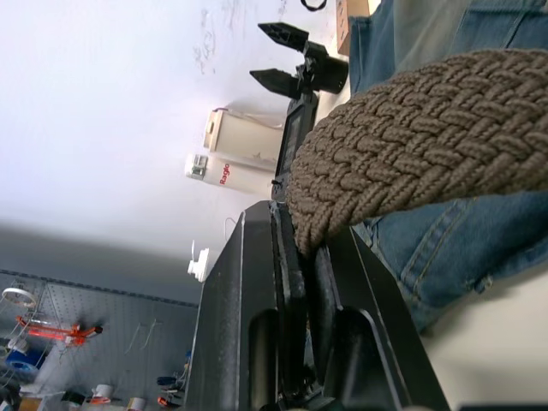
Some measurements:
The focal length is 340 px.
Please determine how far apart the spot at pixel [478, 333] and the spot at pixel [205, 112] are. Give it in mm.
672 mm

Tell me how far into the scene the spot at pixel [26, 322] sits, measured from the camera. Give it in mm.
1044 mm

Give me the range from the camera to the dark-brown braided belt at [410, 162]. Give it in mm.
62 mm

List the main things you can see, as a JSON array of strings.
["black gripper jaws", "brown braided strap", "blue denim", "another black gripper with two fingers", "white bottle-like container with red lettering", "pegboard with tools and supplies", "white wall"]

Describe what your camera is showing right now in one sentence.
My black gripper jaws are closed on a brown braided strap beside some blue denim, with another black gripper, a white container with red lettering and a pegboard of tools in the background.

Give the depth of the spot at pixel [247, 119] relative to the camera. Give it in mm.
696 mm

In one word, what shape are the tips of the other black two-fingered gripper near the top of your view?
Pointed

